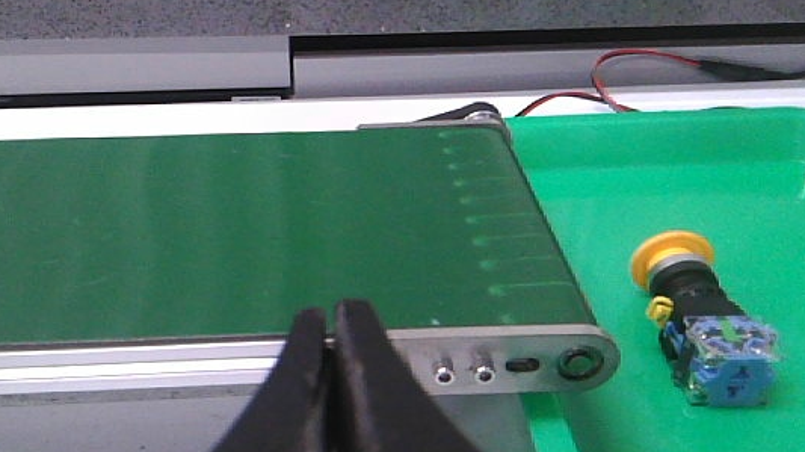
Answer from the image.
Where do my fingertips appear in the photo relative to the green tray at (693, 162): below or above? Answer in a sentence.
In the photo, the fingertips are below the green tray at (693, 162).
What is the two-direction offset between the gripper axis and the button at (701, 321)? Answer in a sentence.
To line the gripper up with the button at (701, 321) in its own frame, it should move 14.8 centimetres to the right and 9.8 centimetres down.
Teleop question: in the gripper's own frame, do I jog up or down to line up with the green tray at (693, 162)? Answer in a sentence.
In gripper coordinates, the vertical direction toward the green tray at (693, 162) is down.
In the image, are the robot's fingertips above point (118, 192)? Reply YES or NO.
NO.
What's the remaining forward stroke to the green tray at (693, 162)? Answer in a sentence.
In the pointing direction, the distance still to close between the jaws and the green tray at (693, 162) is 33.8 centimetres.
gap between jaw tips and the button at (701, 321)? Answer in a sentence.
Distance from the claw tips to the button at (701, 321) is estimated at 24.3 centimetres.
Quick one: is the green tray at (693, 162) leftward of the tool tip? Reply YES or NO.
NO
